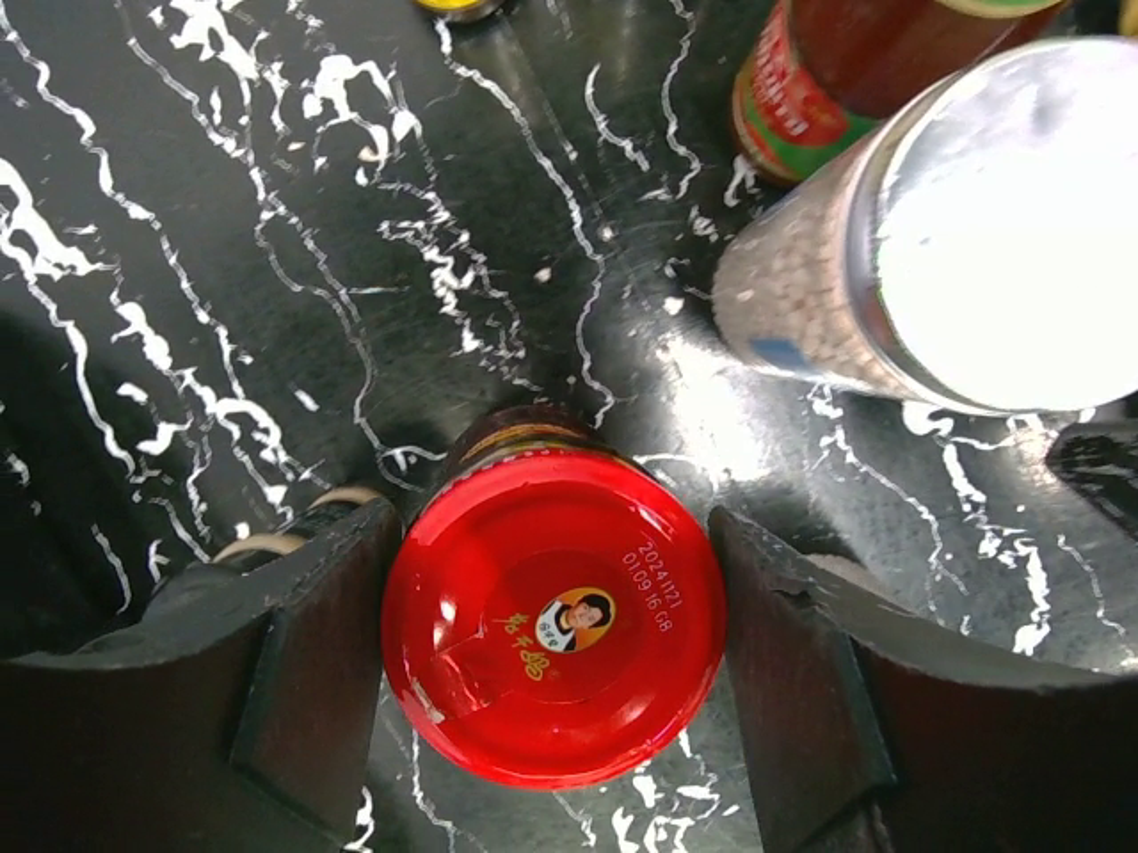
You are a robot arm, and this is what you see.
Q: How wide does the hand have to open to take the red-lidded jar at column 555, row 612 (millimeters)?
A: 60
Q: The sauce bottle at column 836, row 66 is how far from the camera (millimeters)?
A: 154
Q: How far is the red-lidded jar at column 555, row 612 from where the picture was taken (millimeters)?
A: 123
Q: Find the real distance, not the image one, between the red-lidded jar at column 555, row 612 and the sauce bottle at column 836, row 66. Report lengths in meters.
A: 0.134
